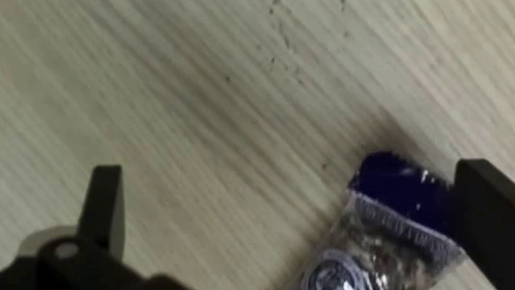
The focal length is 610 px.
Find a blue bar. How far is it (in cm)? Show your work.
Pixel: (368, 258)
Opposite edges: (330, 228), (434, 285)
Size in pixels = sqrt((434 - 330)^2 + (285 - 228)^2) = 119 px
Real size: about 3.6 cm
Distance from the camera = focal length * real size / size in pixels = 610 * 3.6 / 119 = 18.5 cm
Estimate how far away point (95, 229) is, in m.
0.124
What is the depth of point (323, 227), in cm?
20.4
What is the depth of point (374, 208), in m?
0.187
